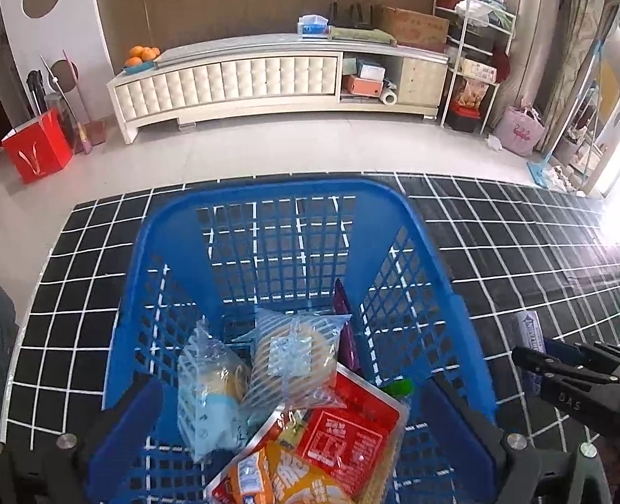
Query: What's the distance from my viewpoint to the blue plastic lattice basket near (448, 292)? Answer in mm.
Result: Approximately 146 mm.
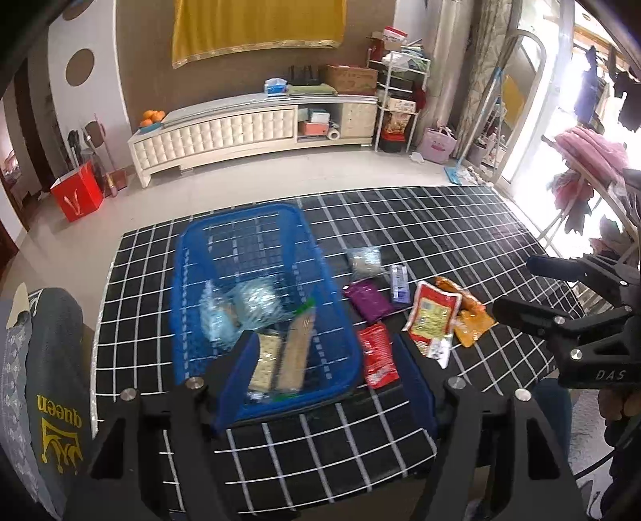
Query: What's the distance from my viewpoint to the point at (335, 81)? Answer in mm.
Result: Approximately 1289 mm.
